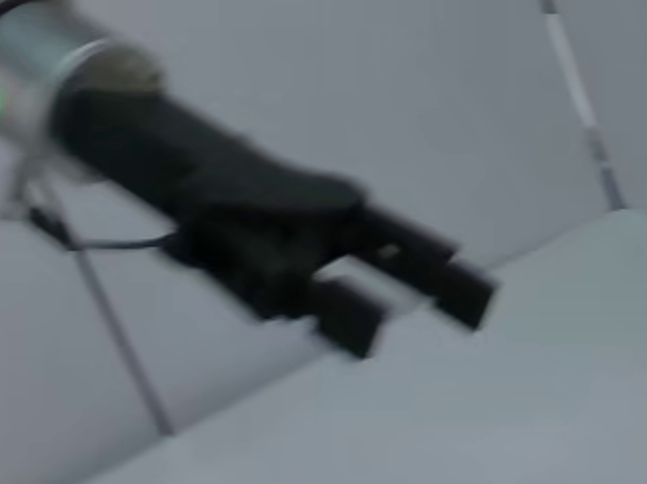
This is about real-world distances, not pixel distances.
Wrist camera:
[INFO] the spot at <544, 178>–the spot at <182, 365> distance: 12.8 inches.
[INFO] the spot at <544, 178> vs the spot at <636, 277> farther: The spot at <544, 178>.
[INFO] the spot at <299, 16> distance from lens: 34.9 inches.
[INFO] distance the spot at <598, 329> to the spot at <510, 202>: 8.5 inches.
